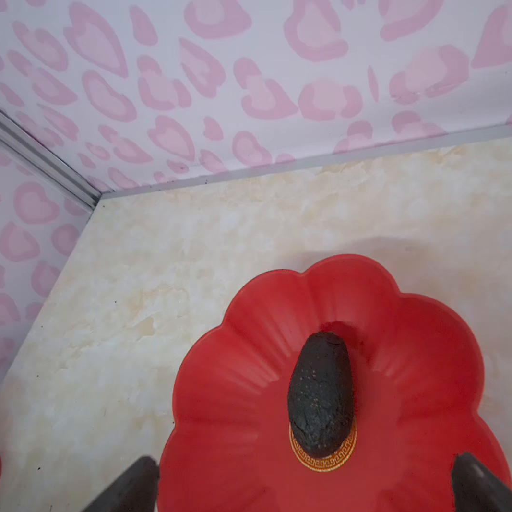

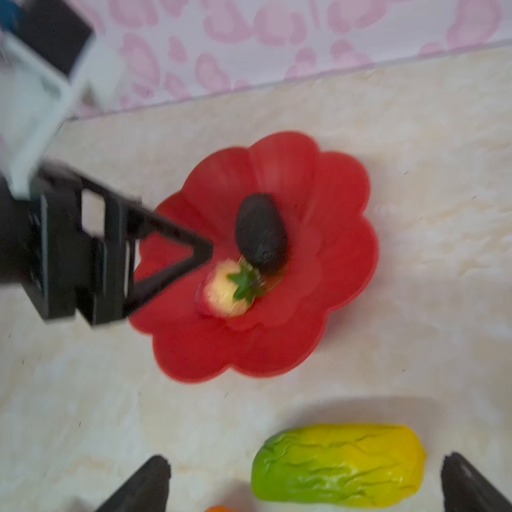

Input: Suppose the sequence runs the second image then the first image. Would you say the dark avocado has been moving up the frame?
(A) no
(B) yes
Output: (A)
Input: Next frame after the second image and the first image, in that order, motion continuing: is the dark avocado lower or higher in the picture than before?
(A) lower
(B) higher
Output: (A)
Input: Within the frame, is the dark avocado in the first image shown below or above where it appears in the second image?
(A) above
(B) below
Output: (B)
